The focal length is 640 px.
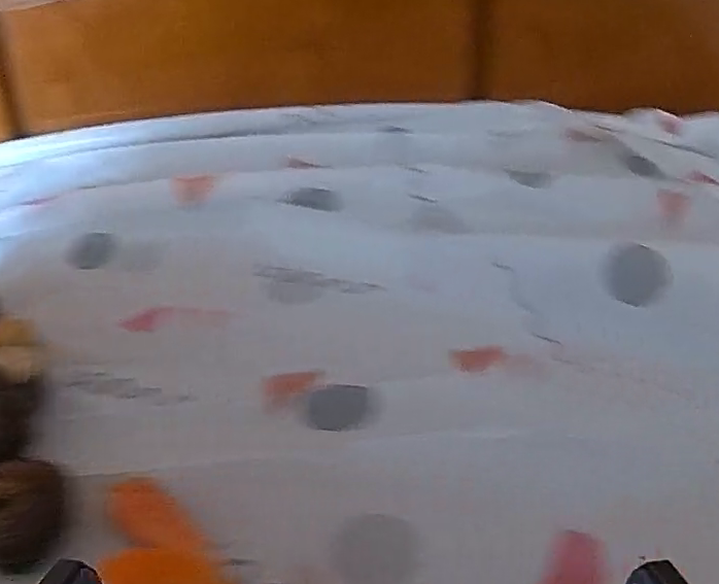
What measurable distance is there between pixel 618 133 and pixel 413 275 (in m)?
0.249

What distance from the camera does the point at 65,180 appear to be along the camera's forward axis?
43.5 centimetres

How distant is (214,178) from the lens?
0.376 m

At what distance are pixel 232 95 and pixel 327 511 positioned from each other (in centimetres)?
36.9

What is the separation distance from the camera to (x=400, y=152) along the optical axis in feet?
1.470

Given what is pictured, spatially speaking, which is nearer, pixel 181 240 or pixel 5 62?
pixel 181 240

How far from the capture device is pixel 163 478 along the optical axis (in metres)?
0.227

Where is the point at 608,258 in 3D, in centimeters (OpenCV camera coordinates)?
(12.0, -1.9, 29.1)

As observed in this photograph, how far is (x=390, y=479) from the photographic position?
22.6 cm

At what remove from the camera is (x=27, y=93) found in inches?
18.23

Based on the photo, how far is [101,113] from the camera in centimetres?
48.0

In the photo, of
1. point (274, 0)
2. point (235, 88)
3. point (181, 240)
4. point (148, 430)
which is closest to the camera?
point (148, 430)

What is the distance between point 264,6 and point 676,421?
398 millimetres

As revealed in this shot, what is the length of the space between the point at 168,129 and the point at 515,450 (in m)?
0.368

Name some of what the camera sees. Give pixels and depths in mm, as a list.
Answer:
- worktop [583, 380]: 265 mm

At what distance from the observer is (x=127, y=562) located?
16.0 centimetres

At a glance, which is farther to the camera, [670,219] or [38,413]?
[670,219]

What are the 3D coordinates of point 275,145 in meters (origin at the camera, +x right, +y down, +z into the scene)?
(-0.061, -0.108, 0.453)
